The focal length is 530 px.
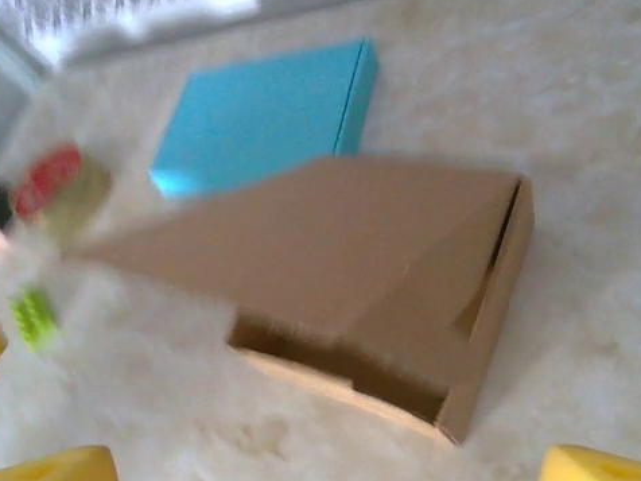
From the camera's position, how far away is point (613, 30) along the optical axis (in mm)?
396

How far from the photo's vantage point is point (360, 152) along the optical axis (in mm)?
442

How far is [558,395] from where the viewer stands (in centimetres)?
28.9

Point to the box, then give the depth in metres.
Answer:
(368, 280), 0.202 metres

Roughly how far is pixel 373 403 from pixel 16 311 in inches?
15.13

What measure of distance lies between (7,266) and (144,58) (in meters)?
0.299

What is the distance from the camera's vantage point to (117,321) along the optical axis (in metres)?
0.466

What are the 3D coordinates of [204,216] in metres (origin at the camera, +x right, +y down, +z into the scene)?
(-0.062, -0.013, 0.285)

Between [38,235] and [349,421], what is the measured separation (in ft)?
1.424

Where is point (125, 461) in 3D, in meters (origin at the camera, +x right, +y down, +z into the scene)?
(-0.146, 0.166, 0.389)

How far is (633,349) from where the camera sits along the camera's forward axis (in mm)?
284

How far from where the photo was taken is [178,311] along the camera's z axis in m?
0.440

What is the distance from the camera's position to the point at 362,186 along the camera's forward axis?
318mm

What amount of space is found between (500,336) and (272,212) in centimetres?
15.8

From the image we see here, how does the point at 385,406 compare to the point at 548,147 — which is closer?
the point at 385,406

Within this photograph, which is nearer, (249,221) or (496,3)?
(249,221)

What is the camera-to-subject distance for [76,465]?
7.9 centimetres

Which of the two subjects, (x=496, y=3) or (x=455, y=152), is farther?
(x=496, y=3)
